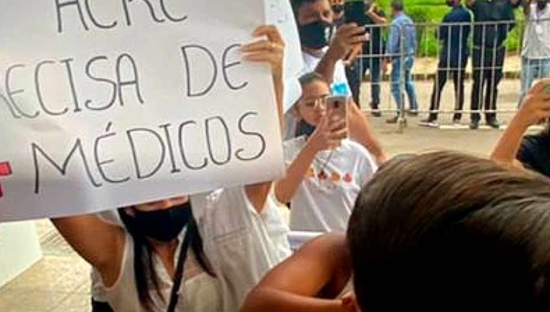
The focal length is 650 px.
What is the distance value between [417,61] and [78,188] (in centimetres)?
808

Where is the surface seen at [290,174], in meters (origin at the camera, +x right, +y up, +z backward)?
(0.05, -0.06, -2.18)

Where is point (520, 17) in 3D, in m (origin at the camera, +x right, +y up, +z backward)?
(3.22, 1.82, -8.63)

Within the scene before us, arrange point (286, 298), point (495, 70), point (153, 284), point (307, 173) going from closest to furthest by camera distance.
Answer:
point (286, 298)
point (153, 284)
point (307, 173)
point (495, 70)

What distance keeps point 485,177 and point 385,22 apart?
26.8 ft

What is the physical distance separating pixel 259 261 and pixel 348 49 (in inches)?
59.1

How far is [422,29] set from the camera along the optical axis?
9.46 metres

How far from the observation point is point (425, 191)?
2.09 feet

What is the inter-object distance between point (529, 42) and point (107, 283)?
22.2ft

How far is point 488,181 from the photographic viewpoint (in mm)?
629

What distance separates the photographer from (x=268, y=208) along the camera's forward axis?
4.95 feet

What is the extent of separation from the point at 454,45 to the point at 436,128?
44.3 inches

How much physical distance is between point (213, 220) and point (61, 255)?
3013mm

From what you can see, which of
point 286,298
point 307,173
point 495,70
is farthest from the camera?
point 495,70

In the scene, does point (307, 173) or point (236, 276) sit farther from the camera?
point (307, 173)

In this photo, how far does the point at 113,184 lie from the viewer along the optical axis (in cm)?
137

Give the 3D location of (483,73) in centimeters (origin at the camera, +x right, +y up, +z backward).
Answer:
(233, 93, -733)

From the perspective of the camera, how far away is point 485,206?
24.1 inches

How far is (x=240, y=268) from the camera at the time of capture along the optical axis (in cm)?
142

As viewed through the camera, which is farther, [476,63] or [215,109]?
[476,63]

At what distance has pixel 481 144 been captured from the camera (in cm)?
650

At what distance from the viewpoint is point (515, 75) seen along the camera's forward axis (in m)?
8.26
